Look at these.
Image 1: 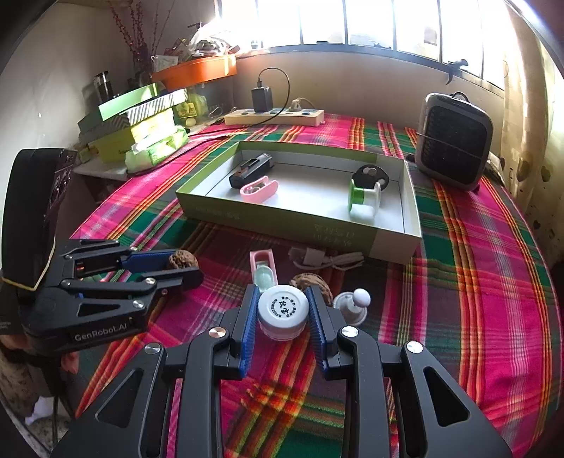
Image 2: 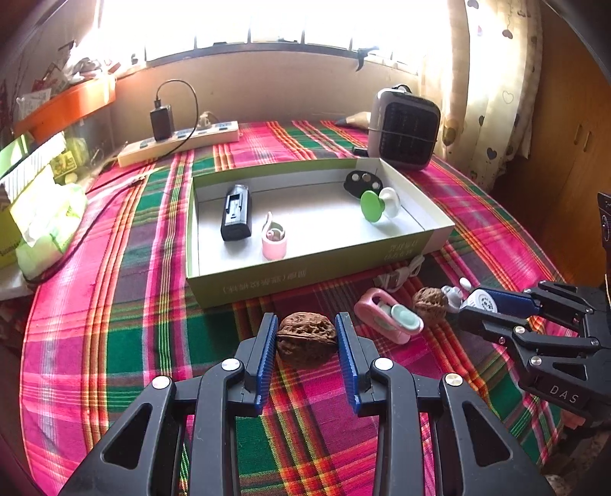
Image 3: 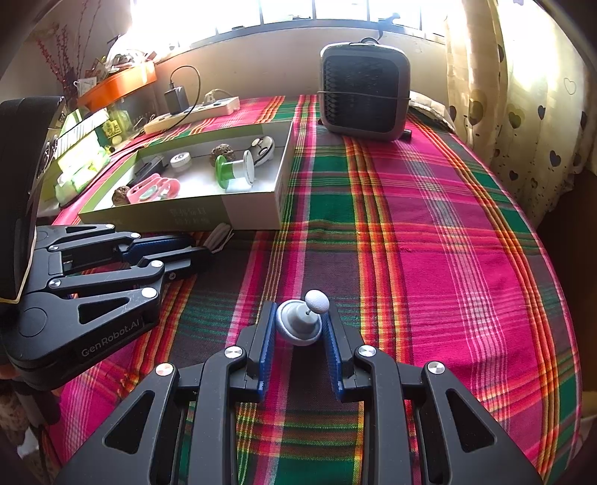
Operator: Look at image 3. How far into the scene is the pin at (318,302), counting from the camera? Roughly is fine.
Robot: Approx. 10 centimeters
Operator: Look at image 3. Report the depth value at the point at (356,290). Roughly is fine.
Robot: Approx. 14 centimeters
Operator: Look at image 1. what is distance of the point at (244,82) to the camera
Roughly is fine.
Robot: Approx. 59 centimeters
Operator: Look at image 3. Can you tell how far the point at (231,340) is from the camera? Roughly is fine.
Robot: Approx. 12 centimeters
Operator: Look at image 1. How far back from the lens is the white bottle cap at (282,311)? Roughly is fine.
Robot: Approx. 10 centimeters
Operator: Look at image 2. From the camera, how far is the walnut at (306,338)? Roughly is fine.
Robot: Approx. 10 centimeters
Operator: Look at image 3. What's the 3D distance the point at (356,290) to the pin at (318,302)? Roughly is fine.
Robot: Approx. 4 centimeters
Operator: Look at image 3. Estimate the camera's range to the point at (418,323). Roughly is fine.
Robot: Approx. 12 centimeters
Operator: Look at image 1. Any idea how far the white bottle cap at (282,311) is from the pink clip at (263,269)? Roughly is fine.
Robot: Approx. 5 centimeters
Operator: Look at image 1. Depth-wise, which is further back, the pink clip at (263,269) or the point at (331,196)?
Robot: The point at (331,196)
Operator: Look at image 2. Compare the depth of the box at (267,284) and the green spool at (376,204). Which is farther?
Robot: The green spool
